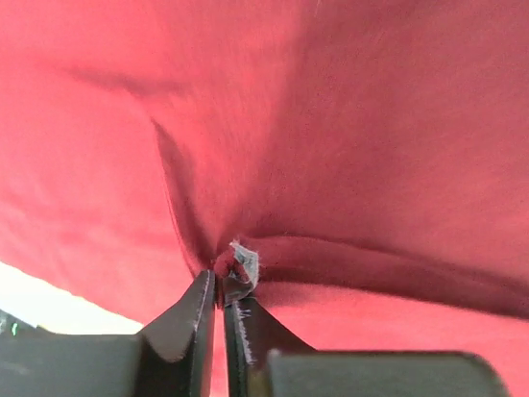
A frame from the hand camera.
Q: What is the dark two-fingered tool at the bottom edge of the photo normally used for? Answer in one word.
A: Gripping
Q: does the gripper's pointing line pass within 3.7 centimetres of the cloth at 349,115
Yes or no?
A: no
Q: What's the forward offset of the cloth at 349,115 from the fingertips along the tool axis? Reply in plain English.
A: Along the tool axis, the cloth at 349,115 sits beyond the tool tip by 3.6 centimetres.
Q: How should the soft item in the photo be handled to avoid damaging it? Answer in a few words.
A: Pull gently to avoid tearing
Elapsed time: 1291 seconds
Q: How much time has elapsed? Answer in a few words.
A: 1291 seconds
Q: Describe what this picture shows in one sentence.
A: A dark gripper is pinching a red cloth, pulling it into folds, with a small greyish-white bit showing between the fingertips.
